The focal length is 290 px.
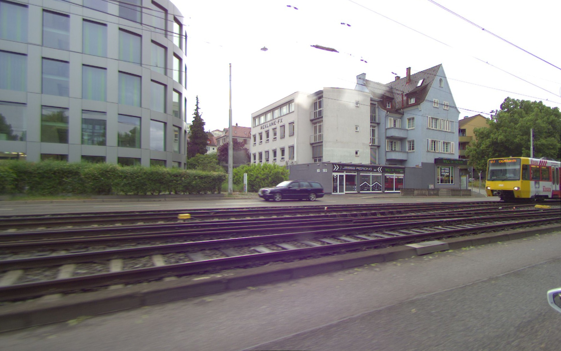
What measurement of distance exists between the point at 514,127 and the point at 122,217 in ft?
213

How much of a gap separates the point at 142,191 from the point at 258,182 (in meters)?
13.7

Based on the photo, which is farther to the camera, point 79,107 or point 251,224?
point 79,107

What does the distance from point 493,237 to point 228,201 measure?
516 inches

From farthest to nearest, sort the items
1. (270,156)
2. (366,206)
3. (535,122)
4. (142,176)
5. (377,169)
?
(535,122), (270,156), (377,169), (142,176), (366,206)

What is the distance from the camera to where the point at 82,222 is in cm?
906

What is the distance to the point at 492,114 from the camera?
5647cm

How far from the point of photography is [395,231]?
27.1 ft

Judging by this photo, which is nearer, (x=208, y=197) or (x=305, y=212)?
(x=305, y=212)

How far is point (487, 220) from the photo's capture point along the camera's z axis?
11.0 m

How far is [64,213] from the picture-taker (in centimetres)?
1061

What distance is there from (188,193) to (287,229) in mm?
13437

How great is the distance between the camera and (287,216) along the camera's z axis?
34.9 feet

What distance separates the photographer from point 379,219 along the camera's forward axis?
939 centimetres

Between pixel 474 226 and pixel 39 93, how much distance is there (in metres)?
28.3

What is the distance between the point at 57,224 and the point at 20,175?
11229mm

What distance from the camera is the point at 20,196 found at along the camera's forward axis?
15.5m

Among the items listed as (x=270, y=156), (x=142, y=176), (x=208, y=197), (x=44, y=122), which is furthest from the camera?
(x=270, y=156)

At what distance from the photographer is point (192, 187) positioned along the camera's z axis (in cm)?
1961

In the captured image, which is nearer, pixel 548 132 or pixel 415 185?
pixel 415 185

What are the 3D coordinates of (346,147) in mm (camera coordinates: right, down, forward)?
(8261, -3744, 36869)

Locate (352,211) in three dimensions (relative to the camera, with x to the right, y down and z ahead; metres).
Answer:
(2.98, 1.39, 12.27)

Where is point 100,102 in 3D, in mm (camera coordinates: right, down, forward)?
(-14949, -5904, 23560)
